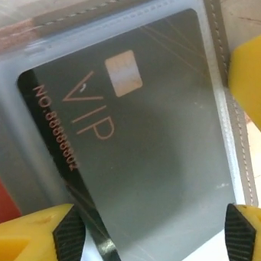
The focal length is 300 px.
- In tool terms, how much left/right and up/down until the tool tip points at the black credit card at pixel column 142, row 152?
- Left: 0 cm, up: 2 cm
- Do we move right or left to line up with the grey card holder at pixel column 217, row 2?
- Right
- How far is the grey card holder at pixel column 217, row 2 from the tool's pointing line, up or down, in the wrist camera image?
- Up: 6 cm
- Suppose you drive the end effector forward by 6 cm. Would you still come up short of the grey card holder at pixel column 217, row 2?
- Nope
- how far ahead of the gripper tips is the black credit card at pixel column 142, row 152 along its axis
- 1 cm
